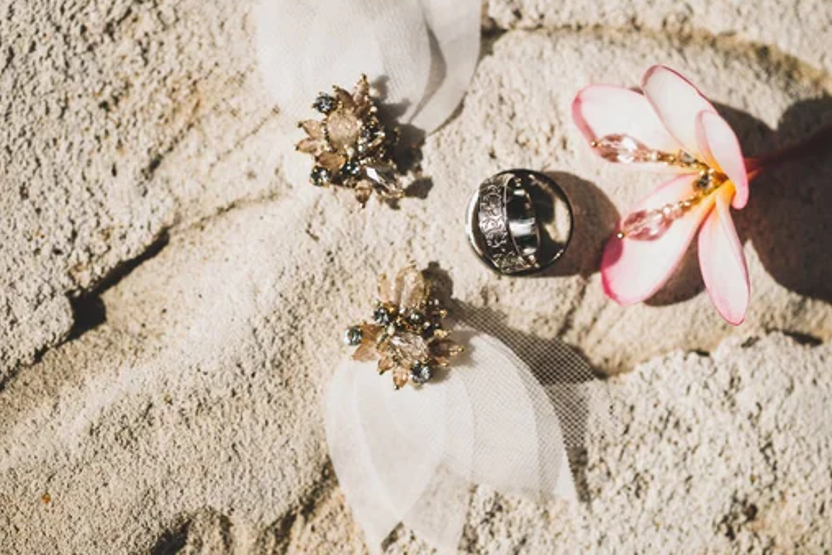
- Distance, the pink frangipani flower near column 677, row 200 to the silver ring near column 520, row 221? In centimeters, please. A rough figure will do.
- 3 cm.
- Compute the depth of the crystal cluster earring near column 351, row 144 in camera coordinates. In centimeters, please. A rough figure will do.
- 21 cm.
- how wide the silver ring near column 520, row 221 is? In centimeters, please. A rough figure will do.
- 2 cm.
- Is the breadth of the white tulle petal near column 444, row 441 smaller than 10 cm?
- Yes.
